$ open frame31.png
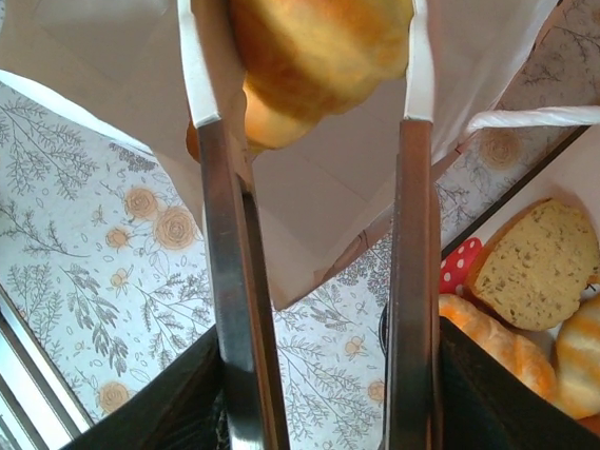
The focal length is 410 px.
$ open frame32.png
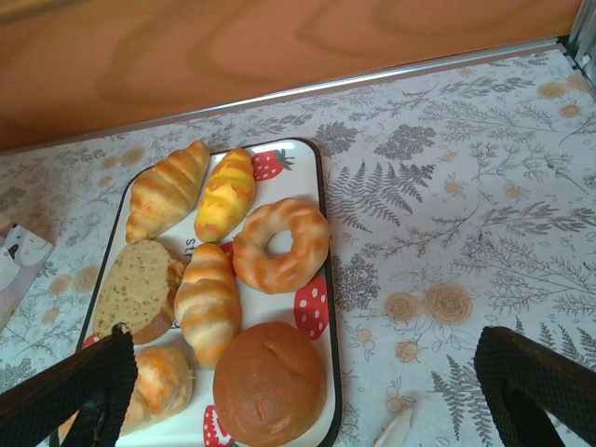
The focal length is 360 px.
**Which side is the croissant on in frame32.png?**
Left.

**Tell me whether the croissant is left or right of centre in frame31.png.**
Right.

